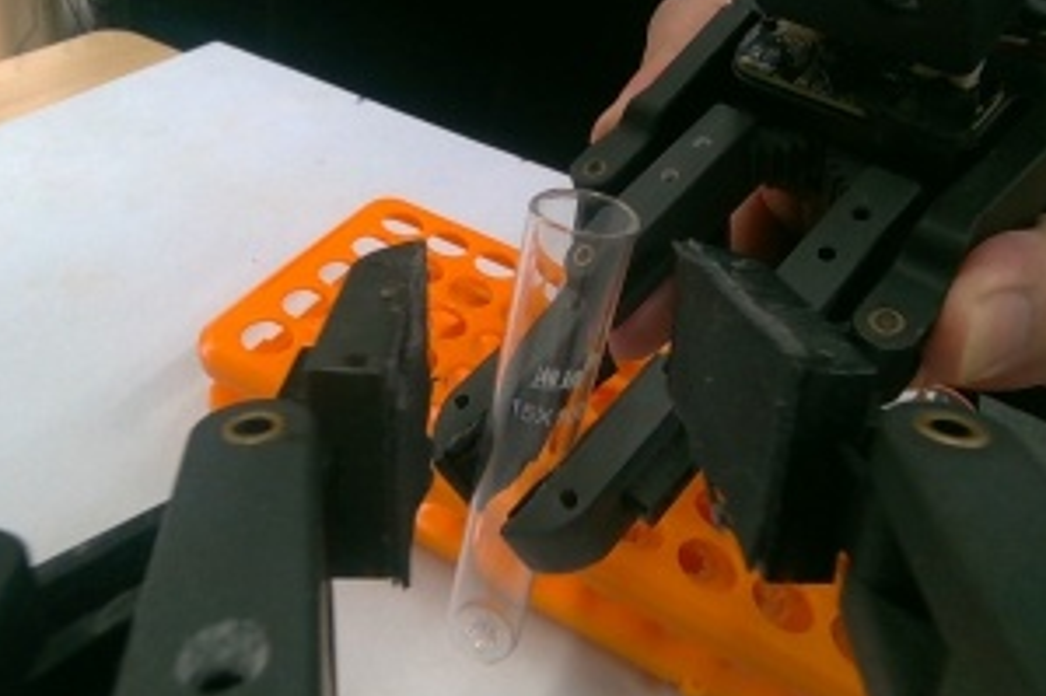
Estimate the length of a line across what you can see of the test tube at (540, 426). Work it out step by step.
Physical size ≈ 1.4 cm
Opposite edges: (491, 413), (575, 436)
Size in the image = √((575 - 491)² + (436 - 413)²) = 87 px
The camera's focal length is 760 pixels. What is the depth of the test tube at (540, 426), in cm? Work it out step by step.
Depth = focal length · physical size / size in the image = 760 · 1.4 / 87 = 12.2 cm
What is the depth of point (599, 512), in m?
0.117
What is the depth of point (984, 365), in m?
0.118
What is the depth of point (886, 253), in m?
0.129
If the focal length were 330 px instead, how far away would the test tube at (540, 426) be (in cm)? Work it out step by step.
Depth = focal length · physical size / size in the image = 330 · 1.4 / 87 = 5.3 cm
